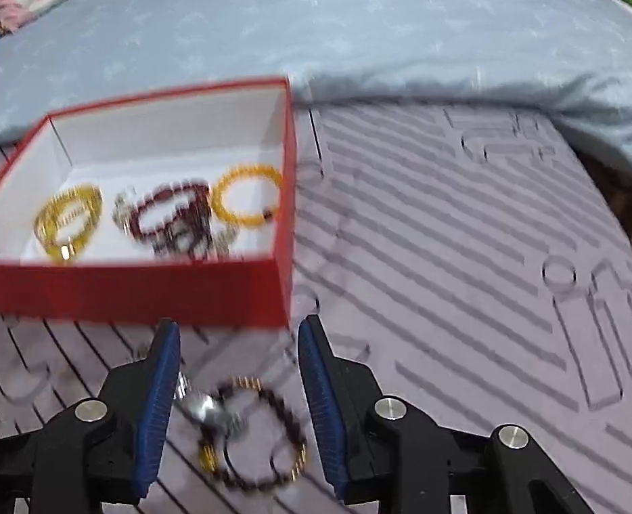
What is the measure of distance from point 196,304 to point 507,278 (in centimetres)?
19.2

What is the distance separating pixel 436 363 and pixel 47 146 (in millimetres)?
362

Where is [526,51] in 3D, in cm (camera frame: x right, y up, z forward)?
(26.1, 23.1, 41.0)

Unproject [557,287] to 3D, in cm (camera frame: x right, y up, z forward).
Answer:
(16.1, -2.2, 24.4)

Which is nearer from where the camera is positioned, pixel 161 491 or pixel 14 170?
pixel 161 491

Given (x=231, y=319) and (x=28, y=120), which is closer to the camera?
(x=231, y=319)

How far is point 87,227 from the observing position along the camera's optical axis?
296mm

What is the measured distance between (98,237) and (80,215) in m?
0.038

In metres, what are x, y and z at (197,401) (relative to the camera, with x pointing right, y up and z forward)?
(-0.062, -0.080, 0.213)

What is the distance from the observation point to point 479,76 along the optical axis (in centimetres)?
37.0

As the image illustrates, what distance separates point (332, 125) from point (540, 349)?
0.835 feet

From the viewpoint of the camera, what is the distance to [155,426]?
7.7 centimetres

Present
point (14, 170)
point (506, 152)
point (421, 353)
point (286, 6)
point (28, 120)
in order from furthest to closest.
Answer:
point (286, 6)
point (28, 120)
point (506, 152)
point (14, 170)
point (421, 353)

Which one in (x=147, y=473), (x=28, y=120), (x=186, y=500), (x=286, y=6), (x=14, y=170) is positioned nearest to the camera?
(x=147, y=473)

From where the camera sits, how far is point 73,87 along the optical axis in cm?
40.0

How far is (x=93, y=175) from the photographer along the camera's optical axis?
347 millimetres

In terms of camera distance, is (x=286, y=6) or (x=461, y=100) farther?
(x=286, y=6)

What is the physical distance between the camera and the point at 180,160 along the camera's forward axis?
351 mm

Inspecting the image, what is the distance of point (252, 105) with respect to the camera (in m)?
0.323

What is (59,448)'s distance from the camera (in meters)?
0.059

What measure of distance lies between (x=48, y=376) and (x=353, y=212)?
0.234 metres

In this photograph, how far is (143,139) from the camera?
0.342 m

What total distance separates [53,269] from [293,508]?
0.177 metres
